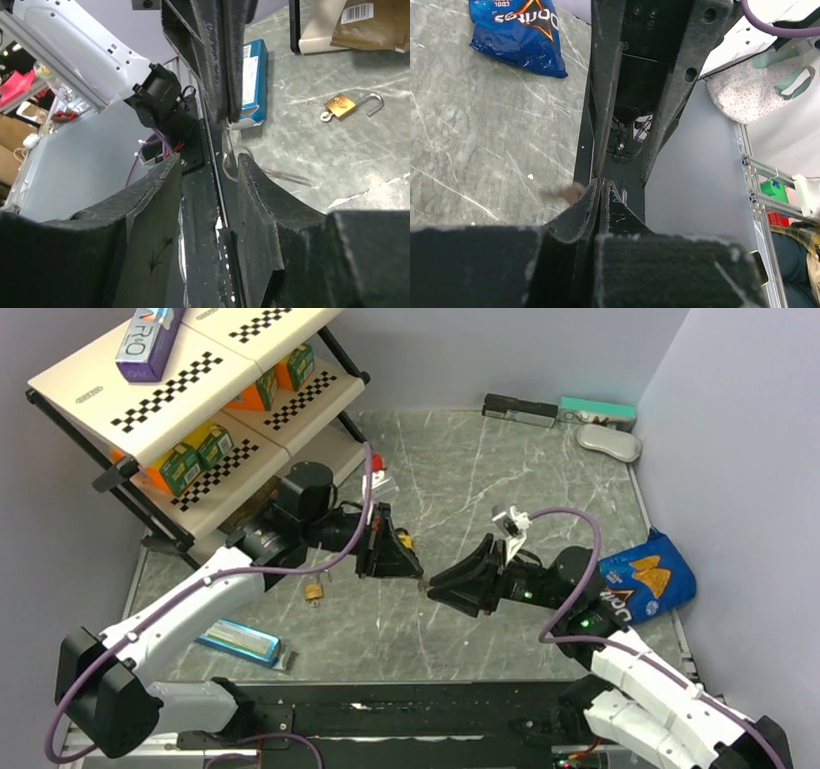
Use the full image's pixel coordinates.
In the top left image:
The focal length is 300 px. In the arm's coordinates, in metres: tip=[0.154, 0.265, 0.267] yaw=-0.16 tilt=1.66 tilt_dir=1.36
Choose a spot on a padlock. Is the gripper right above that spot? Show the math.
Padlock: pixel (341, 104)
Spot straight below the gripper: (335, 300)
Error right in the image ≈ 0.076 m
Error up in the image ≈ 0.245 m
Image right, in the arm's axes = (cos(yaw), sin(yaw)) = (cos(-0.16), sin(-0.16)) = (0.987, -0.159)
Image up, in the arm's axes = (-sin(yaw), cos(yaw)) = (0.159, 0.987)
Move = error right · image right + error up · image up = 0.076 · (0.987, -0.159) + 0.245 · (0.159, 0.987) = (0.114, 0.230) m
Goal = tip + move = (0.154, 0.265) + (0.114, 0.230) = (0.268, 0.495) m
Length of the move = √(0.114² + 0.230²) = 0.257 m
Lined up (within 0.02 m)? 0.257 ≥ 0.02, so no
